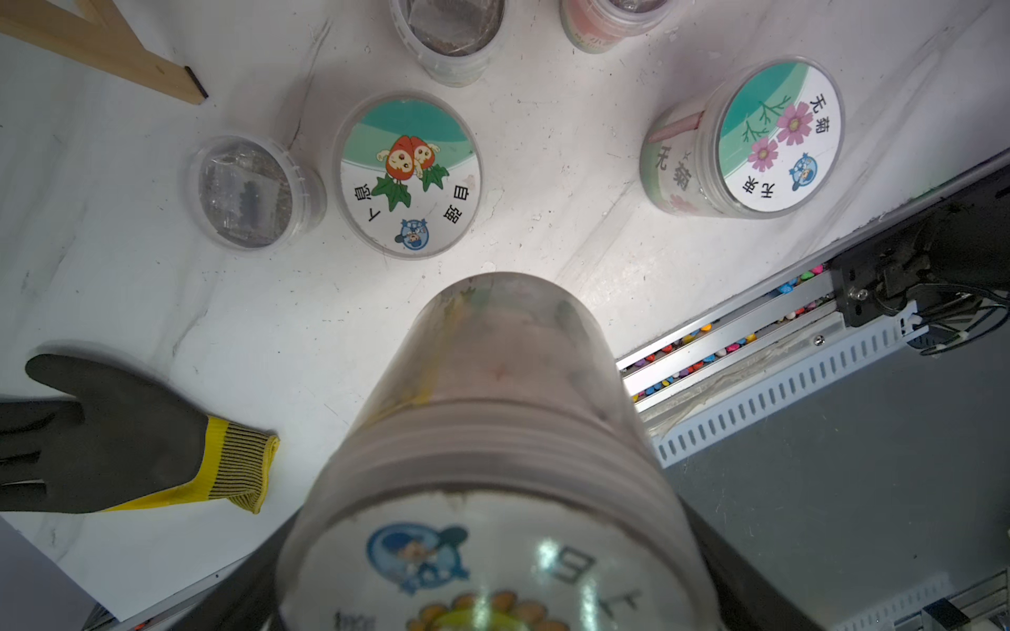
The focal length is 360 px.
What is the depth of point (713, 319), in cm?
33.2
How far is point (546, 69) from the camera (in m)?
0.264
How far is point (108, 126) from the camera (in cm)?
24.8
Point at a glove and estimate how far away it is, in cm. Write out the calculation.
Pixel: (124, 448)
Edges: (137, 508), (141, 378)
Size in pixels = sqrt((141 - 137)^2 + (508 - 378)^2) = 130 px
Real size: about 11.3 cm
Distance = focal length * real size / size in pixels = 360 * 11.3 / 130 = 31.3 cm
